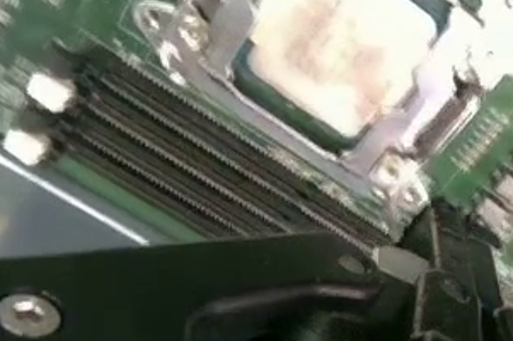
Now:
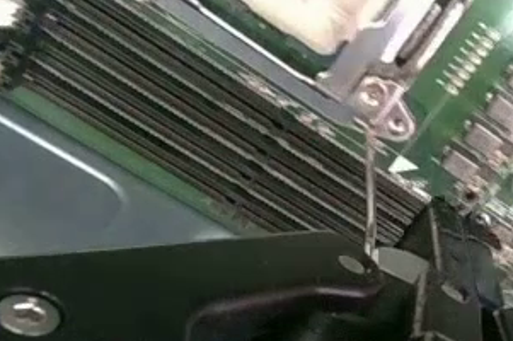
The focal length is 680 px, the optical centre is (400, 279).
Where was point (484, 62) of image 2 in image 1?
[494, 143]
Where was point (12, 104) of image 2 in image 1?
[59, 173]
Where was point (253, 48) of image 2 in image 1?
[282, 128]
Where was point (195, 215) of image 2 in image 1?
hidden
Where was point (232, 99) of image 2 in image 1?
[261, 171]
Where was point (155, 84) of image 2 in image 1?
[190, 156]
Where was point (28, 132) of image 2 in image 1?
[69, 196]
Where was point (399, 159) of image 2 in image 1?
hidden
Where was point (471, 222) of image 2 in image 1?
on the gripper
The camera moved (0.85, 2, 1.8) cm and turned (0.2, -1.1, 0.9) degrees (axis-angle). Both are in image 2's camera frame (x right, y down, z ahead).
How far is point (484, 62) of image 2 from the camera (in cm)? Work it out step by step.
Same point in image 1: (494, 143)
Lens distortion: small
With the camera's turn undone = (494, 143) rotated by (-0.2, 1.1, -0.9) degrees = (505, 144)
Shift in y = 144 - 62 = 82 px
Pixels from centre = 144 - 279 = -135 px
Depth = (focal length · move down - pixels from centre · move ahead) / shift = (680 · 2 - (-135) · 1.8) / 82 = (1360 - (-243)) / 82 = 1603 / 82 = 19.5 cm
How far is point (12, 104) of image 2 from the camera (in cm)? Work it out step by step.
Same point in image 1: (59, 173)
Lens distortion: too large to triangulate
Depth ≈ 20.2 cm
